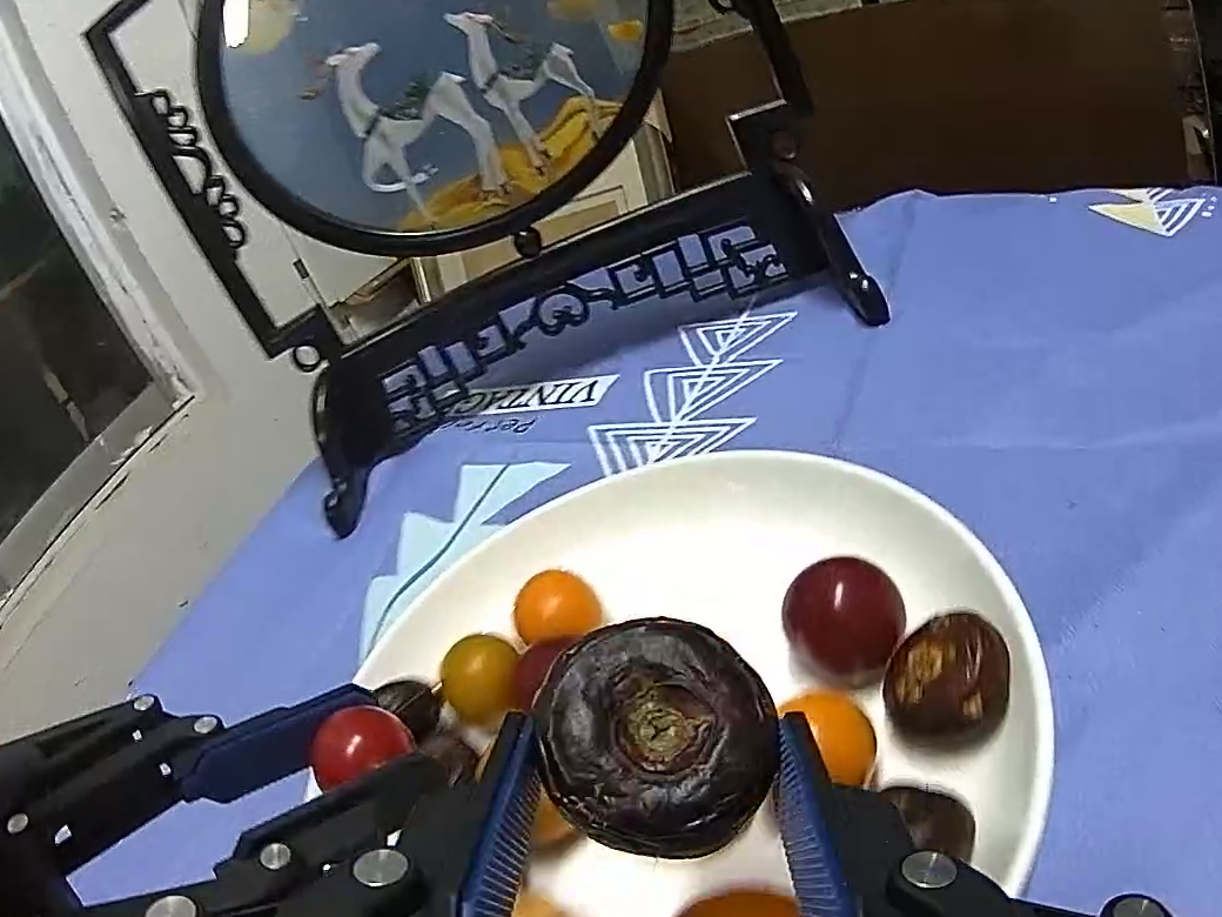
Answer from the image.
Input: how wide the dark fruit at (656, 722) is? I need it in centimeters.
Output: 3.9 cm
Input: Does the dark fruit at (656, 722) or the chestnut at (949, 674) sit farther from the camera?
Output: the chestnut
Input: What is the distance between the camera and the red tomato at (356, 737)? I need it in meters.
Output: 0.163 m
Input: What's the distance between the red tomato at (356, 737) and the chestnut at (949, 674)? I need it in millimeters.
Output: 157 mm
